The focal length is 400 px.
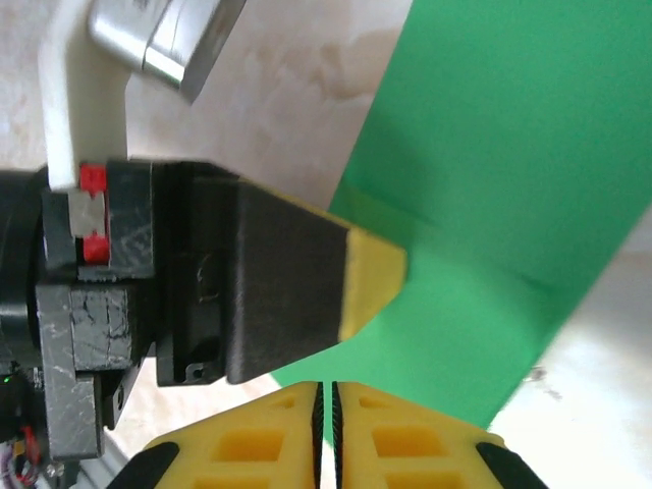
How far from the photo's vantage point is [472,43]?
13.3 cm

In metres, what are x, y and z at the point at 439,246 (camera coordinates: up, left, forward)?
(0.001, -0.041, 0.145)

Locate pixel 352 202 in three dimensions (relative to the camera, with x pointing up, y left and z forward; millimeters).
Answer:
(19, -11, 163)

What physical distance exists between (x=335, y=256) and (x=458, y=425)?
60 millimetres

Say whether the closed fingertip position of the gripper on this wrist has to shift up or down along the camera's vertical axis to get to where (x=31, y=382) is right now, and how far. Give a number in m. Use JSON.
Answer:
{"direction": "down", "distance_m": 0.083}

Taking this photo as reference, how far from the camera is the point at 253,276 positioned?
11.2 cm

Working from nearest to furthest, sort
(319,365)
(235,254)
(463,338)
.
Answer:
(235,254)
(463,338)
(319,365)

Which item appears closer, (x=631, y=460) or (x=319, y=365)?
(x=631, y=460)

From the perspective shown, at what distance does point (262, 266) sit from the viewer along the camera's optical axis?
11.2 centimetres

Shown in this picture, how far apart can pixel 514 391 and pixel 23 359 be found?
149mm

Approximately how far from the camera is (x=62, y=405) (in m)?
0.085

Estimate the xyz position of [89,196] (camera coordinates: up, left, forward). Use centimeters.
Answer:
(1.1, 4.9, 8.2)

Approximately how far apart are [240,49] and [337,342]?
148 millimetres

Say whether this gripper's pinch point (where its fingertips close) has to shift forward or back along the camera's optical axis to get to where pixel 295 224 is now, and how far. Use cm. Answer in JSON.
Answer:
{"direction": "forward", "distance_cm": 1.9}

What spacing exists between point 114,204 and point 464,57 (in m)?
0.118

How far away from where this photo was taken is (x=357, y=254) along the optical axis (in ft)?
0.392

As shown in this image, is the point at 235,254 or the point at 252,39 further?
the point at 252,39

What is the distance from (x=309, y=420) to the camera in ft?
0.237

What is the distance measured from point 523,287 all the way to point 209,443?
108mm

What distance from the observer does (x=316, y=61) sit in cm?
16.8

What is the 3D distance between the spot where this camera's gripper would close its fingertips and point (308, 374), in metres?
0.093

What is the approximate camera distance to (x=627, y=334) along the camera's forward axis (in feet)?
0.380

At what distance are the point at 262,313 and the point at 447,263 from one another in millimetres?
70

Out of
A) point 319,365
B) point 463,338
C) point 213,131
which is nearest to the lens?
point 463,338

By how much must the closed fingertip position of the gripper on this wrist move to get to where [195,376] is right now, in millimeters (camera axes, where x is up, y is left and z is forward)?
(-3, 40, 27)

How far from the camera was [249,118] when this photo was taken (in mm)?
191

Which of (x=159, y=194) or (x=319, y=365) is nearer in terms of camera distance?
(x=159, y=194)
